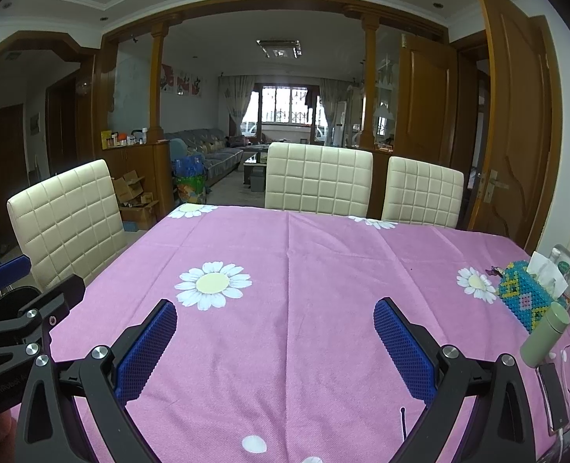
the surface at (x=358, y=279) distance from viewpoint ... 45.5 centimeters
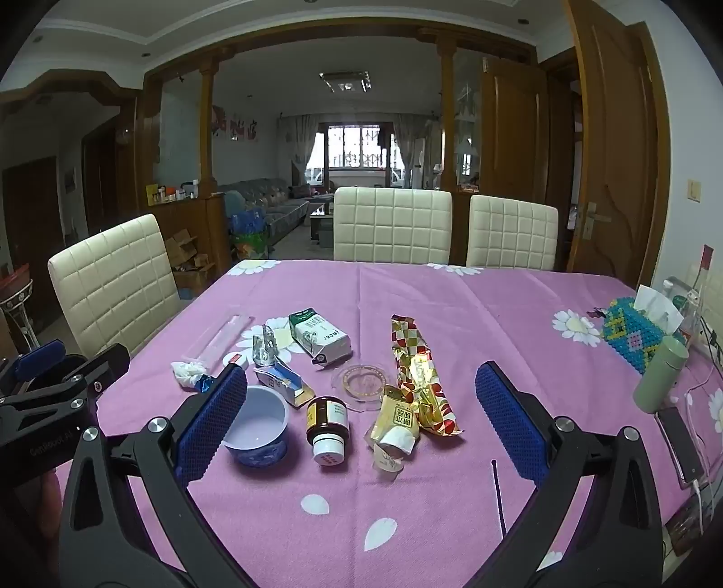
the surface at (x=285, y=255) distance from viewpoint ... 318.3 centimeters
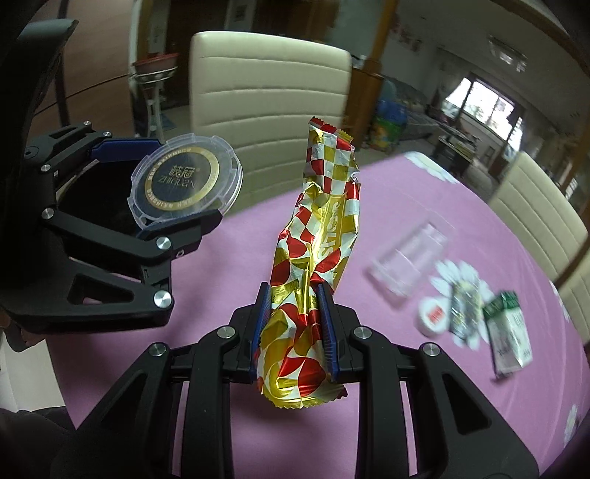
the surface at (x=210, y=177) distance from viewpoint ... 13.9 centimeters
